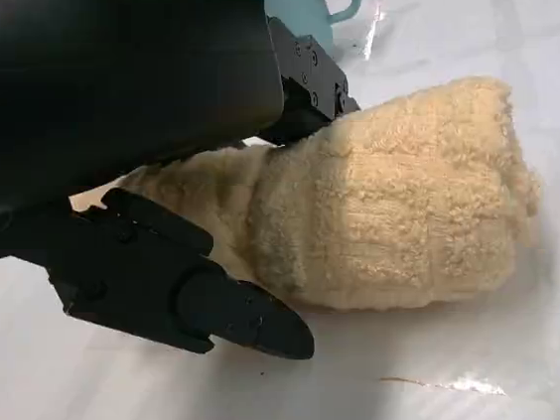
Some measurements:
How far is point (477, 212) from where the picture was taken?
Close to 0.10m.
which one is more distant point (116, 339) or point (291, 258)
It's point (116, 339).
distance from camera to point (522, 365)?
It's 0.10m away.
